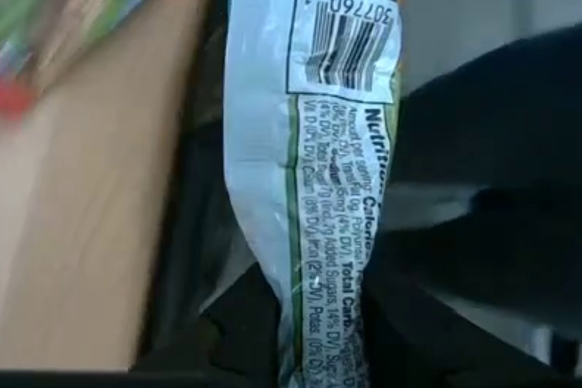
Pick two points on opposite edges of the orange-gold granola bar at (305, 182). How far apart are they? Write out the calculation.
Physical size ≈ 2.8 cm
Endpoints: (226, 177), (384, 187)
Size in pixels = sqrt((384 - 226)^2 + (187 - 177)^2) = 158 px
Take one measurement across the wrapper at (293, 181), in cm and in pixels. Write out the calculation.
Physical size ≈ 2.9 cm
Endpoints: (224, 177), (386, 187)
Size in pixels = sqrt((386 - 224)^2 + (187 - 177)^2) = 162 px
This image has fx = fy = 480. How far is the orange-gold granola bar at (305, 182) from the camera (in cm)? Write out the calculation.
Distance from the camera = focal length * physical size / size in pixels = 480 * 2.8 / 158 = 8.5 cm
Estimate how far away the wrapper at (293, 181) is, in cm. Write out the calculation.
Distance from the camera = focal length * physical size / size in pixels = 480 * 2.9 / 162 = 8.6 cm
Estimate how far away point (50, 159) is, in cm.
18.3
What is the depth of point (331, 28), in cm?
8.2
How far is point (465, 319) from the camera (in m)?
0.070
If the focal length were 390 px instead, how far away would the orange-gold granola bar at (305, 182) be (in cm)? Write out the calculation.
Distance from the camera = focal length * physical size / size in pixels = 390 * 2.8 / 158 = 6.9 cm
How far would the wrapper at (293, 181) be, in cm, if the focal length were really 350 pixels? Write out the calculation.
Distance from the camera = focal length * physical size / size in pixels = 350 * 2.9 / 162 = 6.3 cm
